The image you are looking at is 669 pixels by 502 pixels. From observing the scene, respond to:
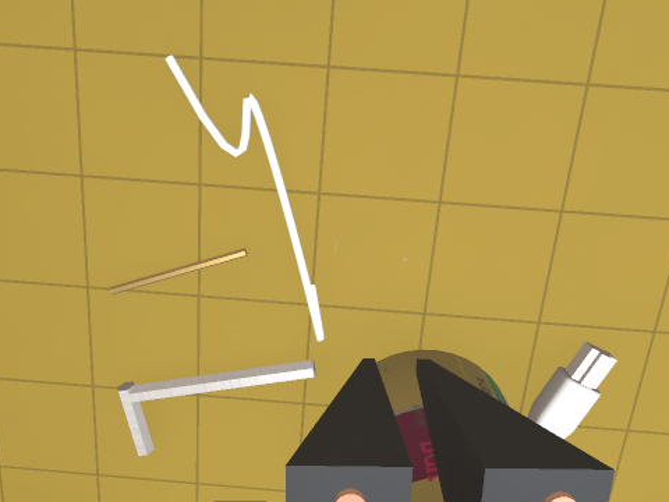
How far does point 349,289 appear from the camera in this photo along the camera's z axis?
0.752 feet

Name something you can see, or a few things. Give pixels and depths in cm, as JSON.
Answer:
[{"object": "hex key", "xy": [200, 385], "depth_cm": 23.4}, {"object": "plug", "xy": [572, 391], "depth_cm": 22.8}]

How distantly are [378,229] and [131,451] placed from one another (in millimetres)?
153

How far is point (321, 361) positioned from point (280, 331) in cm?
2.2

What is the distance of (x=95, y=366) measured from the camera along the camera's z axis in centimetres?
23.9

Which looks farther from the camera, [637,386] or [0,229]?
[637,386]

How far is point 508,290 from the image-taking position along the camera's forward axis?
229 millimetres

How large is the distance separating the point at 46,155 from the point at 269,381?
5.04 inches

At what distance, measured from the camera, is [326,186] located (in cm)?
21.7

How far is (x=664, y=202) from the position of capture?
21.9 centimetres

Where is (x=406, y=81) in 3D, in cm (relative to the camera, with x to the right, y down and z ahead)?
(2.6, -6.2, 20.6)

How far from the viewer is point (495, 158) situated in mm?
214

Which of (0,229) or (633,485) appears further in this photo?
(633,485)

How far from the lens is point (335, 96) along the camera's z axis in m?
0.207

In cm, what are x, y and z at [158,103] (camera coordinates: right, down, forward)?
(-6.7, -5.6, 20.7)

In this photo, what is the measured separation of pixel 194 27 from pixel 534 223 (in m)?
0.149

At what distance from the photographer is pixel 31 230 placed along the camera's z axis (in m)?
0.222
